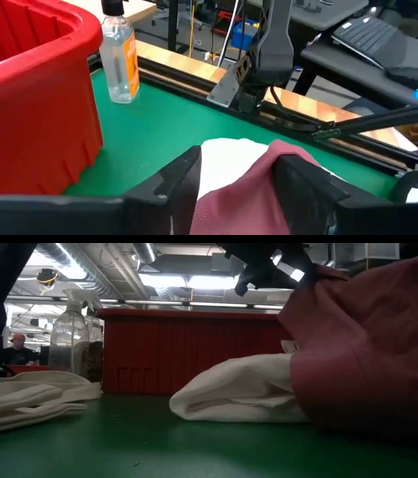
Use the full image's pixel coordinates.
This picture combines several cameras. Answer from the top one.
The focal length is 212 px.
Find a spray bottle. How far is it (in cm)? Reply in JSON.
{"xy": [121, 55], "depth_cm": 35.6}
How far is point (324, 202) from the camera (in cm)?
6.0
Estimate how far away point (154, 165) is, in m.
0.336
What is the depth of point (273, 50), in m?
0.342
